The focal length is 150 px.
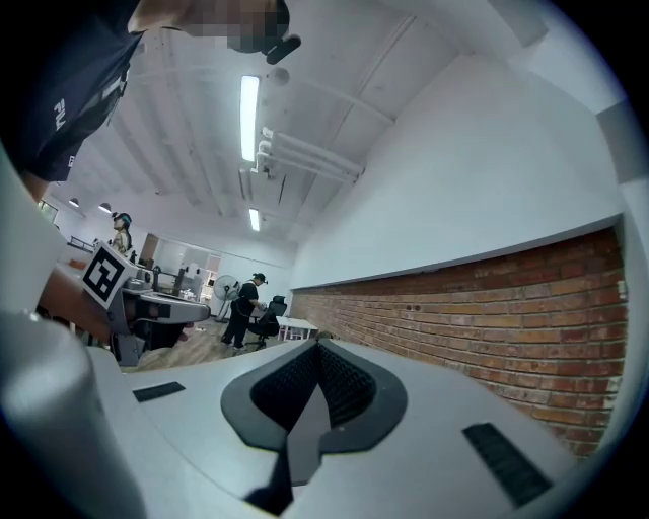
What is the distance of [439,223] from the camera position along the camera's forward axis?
2.242 feet

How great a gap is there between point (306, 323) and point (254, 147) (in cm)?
273.3

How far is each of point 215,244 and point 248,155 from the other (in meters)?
3.458

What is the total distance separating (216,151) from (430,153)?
3.035 m

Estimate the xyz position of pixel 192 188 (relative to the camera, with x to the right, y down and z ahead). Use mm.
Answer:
(-3228, -1825, 2877)

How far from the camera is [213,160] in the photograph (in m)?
2.146

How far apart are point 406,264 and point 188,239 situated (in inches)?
218.57

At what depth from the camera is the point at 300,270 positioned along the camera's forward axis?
3678 millimetres

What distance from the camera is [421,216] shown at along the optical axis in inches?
31.83

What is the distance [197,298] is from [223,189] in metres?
3.415

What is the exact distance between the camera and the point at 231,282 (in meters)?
4.069

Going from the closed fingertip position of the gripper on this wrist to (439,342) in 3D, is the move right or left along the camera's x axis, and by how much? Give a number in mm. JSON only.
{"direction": "right", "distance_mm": 630}

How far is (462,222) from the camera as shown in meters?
0.557

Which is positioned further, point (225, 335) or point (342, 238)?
point (225, 335)

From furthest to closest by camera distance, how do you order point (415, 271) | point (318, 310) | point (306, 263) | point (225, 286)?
point (225, 286)
point (306, 263)
point (318, 310)
point (415, 271)

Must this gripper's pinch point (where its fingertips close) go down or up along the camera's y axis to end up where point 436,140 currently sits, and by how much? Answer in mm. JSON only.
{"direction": "up", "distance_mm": 859}

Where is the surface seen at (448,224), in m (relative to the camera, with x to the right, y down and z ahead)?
(0.632, -0.187, 0.631)

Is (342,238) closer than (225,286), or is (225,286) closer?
(342,238)

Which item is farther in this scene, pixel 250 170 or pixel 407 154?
pixel 250 170

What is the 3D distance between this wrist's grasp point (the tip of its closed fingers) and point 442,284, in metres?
0.919

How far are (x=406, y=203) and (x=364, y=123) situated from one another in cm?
120.1

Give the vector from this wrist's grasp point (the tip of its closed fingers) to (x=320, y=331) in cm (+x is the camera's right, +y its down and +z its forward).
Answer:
(-2.1, 96.9, 200.1)

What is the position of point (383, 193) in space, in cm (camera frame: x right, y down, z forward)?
(53.2, -60.1, 122.0)

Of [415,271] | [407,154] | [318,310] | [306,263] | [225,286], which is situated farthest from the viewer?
[225,286]

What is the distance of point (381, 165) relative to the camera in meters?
1.316

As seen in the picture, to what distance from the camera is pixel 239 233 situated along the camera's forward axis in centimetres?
432.3

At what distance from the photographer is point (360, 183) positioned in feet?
5.557
